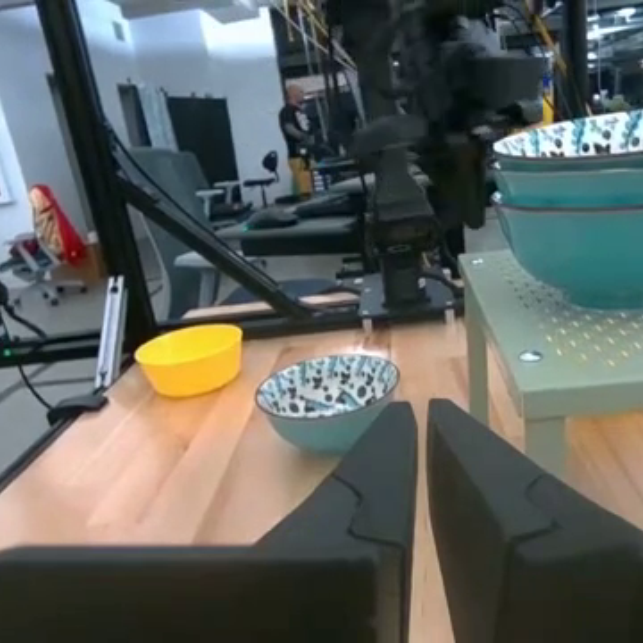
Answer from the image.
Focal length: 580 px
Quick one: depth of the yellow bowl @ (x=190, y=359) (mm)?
608
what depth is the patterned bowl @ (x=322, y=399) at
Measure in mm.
522
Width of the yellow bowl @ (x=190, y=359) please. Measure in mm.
103
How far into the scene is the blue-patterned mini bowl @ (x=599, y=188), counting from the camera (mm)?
231
